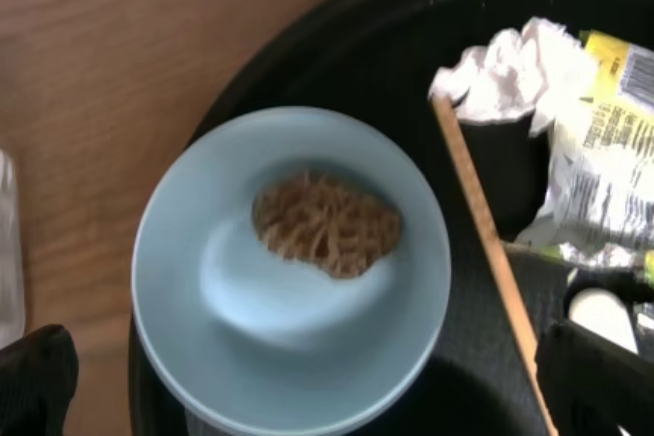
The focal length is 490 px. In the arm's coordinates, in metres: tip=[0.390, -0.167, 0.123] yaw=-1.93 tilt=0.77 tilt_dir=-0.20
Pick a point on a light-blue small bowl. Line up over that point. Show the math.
Light-blue small bowl: pixel (289, 348)
Where the gripper would land: (347, 336)
Offset right in the image ≈ -0.026 m
Offset up in the image ≈ -0.005 m
Image right, in the arm's axes = (cos(yaw), sin(yaw)) = (cos(-1.93), sin(-1.93)) = (-0.352, -0.936)
Image up, in the arm's axes = (-sin(yaw), cos(yaw)) = (0.936, -0.352)
Move = offset right × image right + offset up × image up = -0.026 × (-0.352, -0.936) + (-0.005) × (0.936, -0.352) = (0.004, 0.026) m
New position = tip + move = (0.390, -0.167) + (0.004, 0.026) = (0.394, -0.141) m
Distance to move = √(0.004² + 0.026²) = 0.026 m
Lined up to begin with (within 0.02 m)? 0.026 ≥ 0.02, so no
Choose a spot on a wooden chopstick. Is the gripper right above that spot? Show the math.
Wooden chopstick: pixel (524, 335)
Where the gripper would land: (347, 336)
Offset right in the image ≈ 0.074 m
Offset up in the image ≈ 0.001 m
Image right, in the arm's axes = (cos(yaw), sin(yaw)) = (cos(-1.93), sin(-1.93)) = (-0.352, -0.936)
Image up, in the arm's axes = (-sin(yaw), cos(yaw)) = (0.936, -0.352)
Move = offset right × image right + offset up × image up = 0.074 × (-0.352, -0.936) + 0.001 × (0.936, -0.352) = (-0.025, -0.070) m
New position = tip + move = (0.390, -0.167) + (-0.025, -0.070) = (0.365, -0.237) m
Distance to move = √((-0.025)² + (-0.070)²) = 0.074 m
Lined up (within 0.02 m)? 0.074 ≥ 0.02, so no
